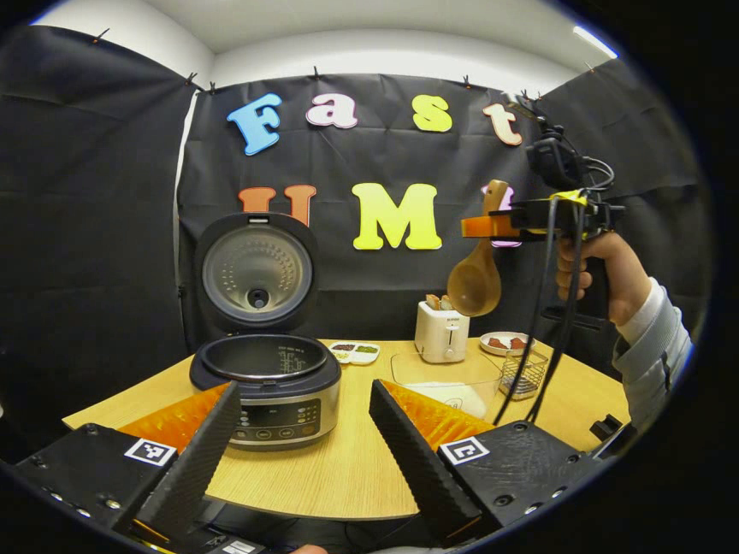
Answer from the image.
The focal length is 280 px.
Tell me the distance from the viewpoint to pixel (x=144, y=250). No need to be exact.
76 cm

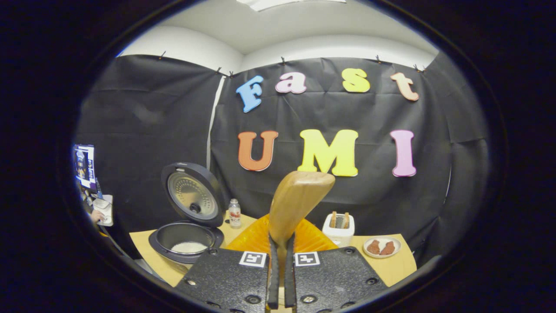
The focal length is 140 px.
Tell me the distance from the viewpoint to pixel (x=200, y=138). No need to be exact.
94 cm

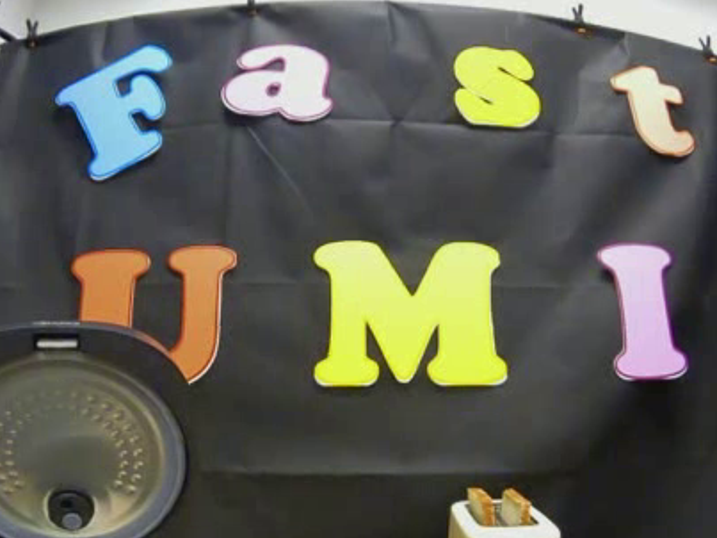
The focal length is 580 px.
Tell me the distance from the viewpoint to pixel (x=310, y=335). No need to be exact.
96 cm

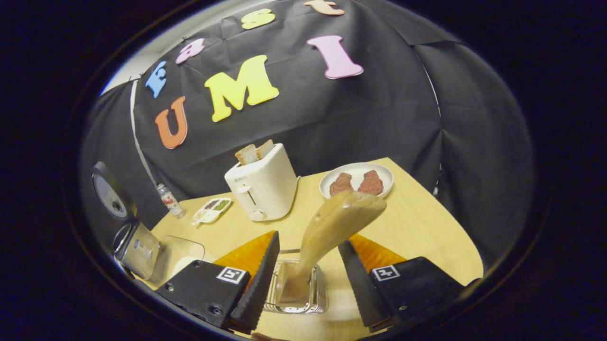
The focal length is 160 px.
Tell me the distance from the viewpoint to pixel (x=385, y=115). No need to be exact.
53 cm

